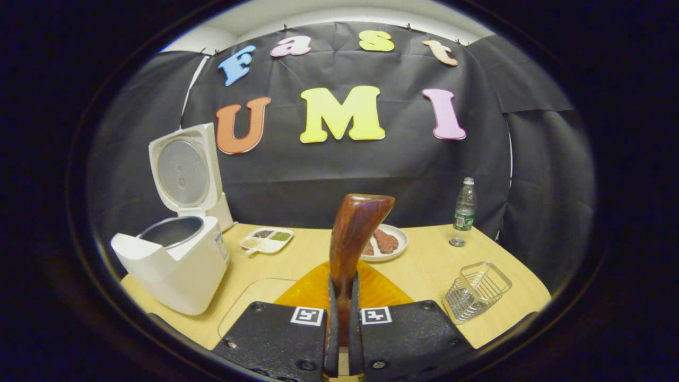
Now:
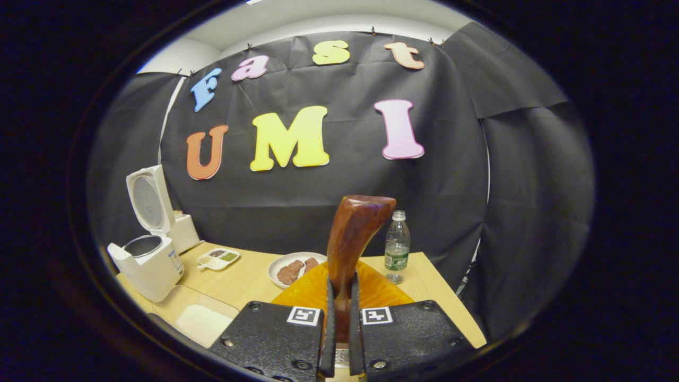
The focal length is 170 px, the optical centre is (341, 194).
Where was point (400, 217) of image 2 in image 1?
[470, 181]
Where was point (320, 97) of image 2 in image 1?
[371, 78]
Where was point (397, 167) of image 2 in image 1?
[444, 145]
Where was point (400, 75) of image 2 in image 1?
[439, 69]
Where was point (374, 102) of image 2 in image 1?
[422, 89]
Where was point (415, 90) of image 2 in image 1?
[453, 83]
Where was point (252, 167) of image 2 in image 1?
[303, 139]
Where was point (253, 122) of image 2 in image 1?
[302, 95]
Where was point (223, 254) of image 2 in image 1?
[272, 235]
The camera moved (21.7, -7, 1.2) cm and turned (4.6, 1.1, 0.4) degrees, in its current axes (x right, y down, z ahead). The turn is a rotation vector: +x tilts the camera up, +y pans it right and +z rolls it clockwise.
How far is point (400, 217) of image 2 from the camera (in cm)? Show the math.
Same point in image 1: (470, 181)
Lens distortion: too large to triangulate
Estimated depth ≈ 37.2 cm
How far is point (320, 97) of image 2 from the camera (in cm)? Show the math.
Same point in image 1: (371, 78)
Lens distortion: too large to triangulate
Estimated depth ≈ 64.1 cm
